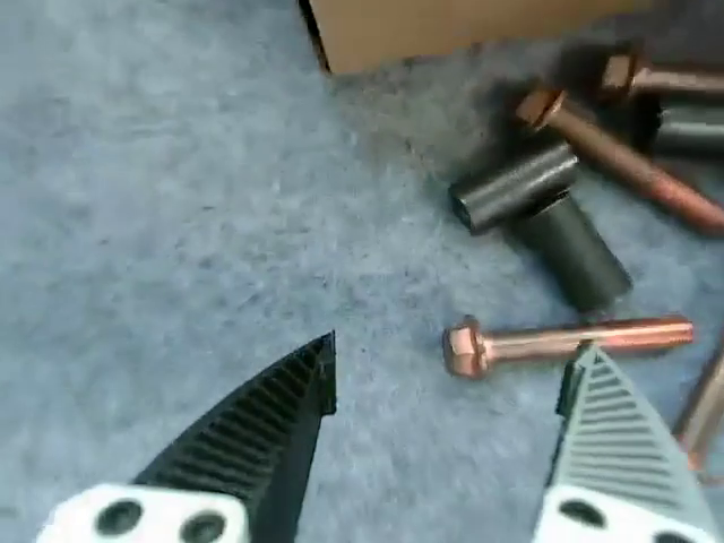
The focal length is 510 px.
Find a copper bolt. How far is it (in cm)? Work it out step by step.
Pixel: (473, 351)
Edges: (443, 348), (672, 346)
Size in the image = √((672 − 443)² + (348 − 346)²) = 229 px
Real size ≈ 6.8 cm
Distance from the camera = focal length × real size / size in the image = 510 × 6.8 / 229 = 15.1 cm
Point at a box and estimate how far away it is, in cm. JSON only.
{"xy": [358, 34], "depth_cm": 12.8}
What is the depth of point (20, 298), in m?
0.167
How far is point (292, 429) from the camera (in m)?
0.095
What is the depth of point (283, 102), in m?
0.163
